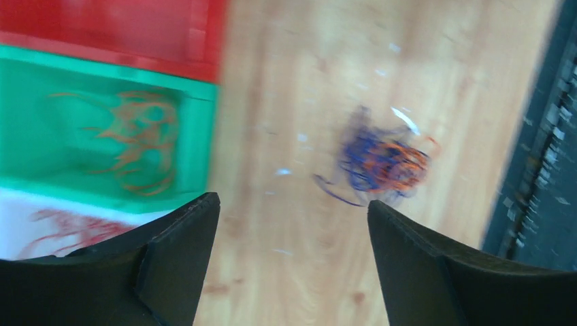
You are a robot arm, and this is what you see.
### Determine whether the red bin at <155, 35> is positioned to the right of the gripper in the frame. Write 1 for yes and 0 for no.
0

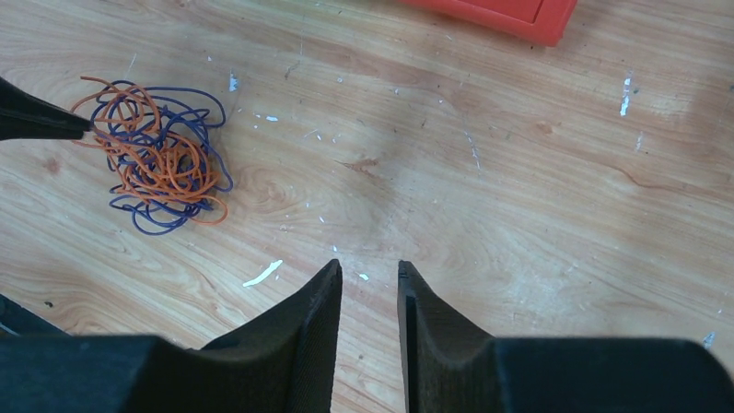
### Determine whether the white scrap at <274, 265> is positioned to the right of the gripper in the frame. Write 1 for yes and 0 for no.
0

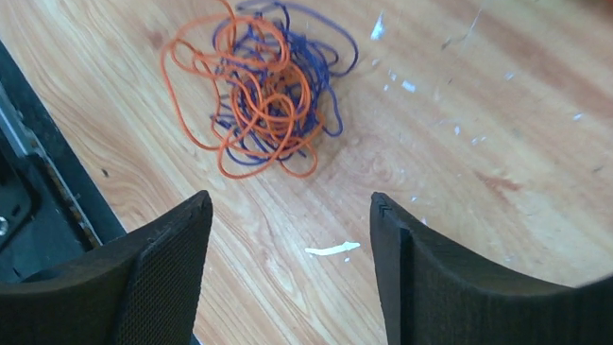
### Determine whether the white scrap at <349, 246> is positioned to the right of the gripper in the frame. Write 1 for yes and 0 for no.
1

